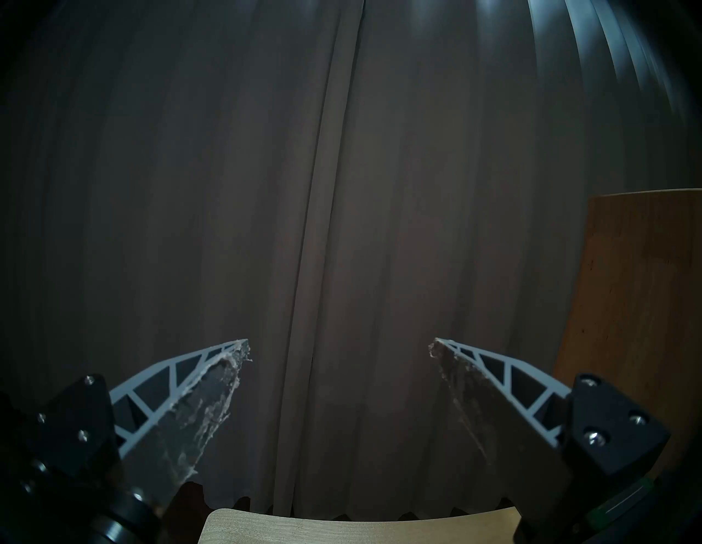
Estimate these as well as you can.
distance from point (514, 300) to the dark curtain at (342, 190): 66cm
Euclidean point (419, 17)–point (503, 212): 71cm
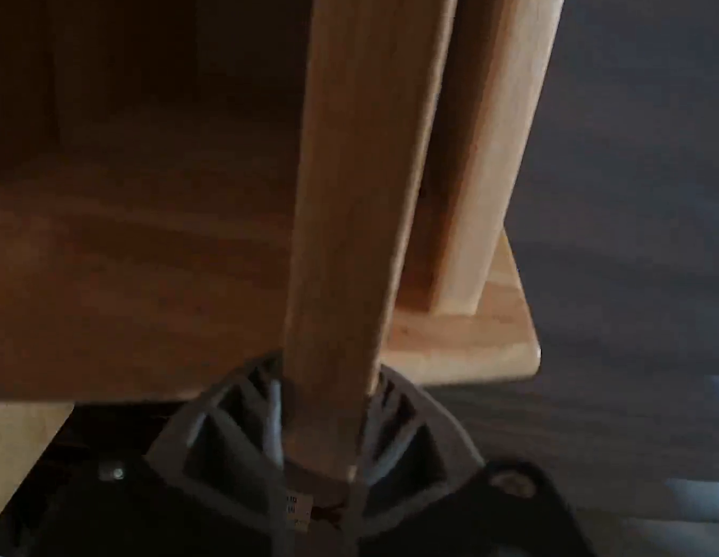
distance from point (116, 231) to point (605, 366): 124cm
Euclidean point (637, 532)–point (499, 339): 172cm
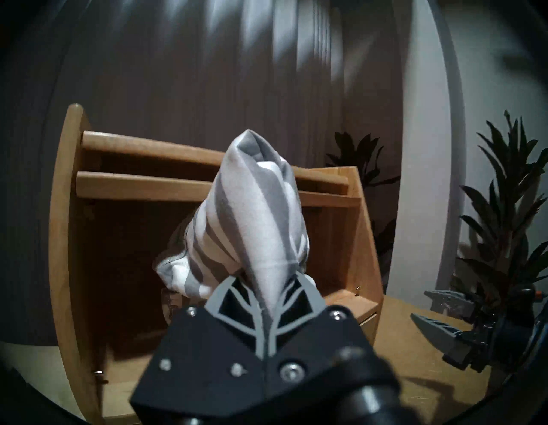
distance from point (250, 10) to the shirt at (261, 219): 164cm
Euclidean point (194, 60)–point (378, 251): 155cm
